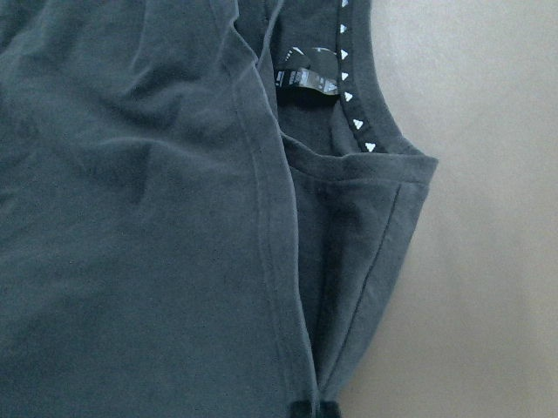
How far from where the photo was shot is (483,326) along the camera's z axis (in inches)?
8.73

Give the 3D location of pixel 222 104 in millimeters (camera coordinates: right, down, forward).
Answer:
(-36, -64, 250)

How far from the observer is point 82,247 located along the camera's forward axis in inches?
9.72

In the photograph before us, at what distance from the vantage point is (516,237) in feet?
0.752

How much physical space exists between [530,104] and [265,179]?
0.168m

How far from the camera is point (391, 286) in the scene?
0.215 m

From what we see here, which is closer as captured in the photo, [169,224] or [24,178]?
[169,224]

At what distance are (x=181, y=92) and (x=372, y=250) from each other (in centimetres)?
15.4

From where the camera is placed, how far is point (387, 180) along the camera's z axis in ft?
0.738

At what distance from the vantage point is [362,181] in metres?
0.230

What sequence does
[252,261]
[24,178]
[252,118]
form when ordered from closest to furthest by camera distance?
[252,261] < [252,118] < [24,178]

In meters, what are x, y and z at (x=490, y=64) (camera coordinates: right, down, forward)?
(0.132, -0.090, 0.252)

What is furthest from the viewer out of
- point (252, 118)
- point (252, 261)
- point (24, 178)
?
point (24, 178)

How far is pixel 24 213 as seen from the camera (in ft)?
0.860

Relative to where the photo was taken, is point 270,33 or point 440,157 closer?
point 440,157

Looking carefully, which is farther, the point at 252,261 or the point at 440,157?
the point at 440,157

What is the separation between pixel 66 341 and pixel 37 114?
15.3cm

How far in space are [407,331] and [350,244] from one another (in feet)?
0.196

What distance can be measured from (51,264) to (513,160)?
0.285 meters

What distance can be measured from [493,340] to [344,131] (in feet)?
0.484

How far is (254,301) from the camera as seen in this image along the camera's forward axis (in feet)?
0.710

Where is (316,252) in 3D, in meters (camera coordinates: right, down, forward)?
(0.021, 0.026, 0.234)

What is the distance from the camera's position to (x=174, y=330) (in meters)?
0.227
